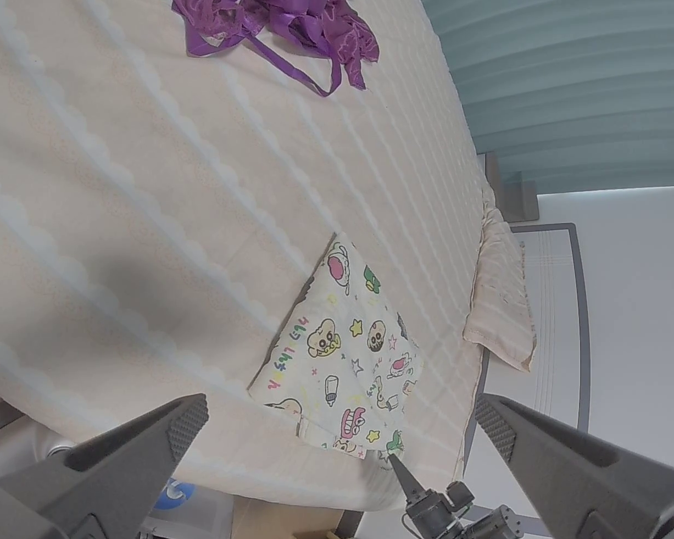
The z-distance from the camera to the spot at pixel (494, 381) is 1.036 metres.
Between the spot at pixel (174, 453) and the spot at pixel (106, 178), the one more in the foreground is the spot at pixel (174, 453).
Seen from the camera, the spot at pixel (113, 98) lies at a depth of 0.165 metres.
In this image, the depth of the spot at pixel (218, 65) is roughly 0.235 metres.
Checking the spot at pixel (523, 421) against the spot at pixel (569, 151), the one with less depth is the spot at pixel (523, 421).
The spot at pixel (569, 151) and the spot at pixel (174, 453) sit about 1.984 metres from each other.
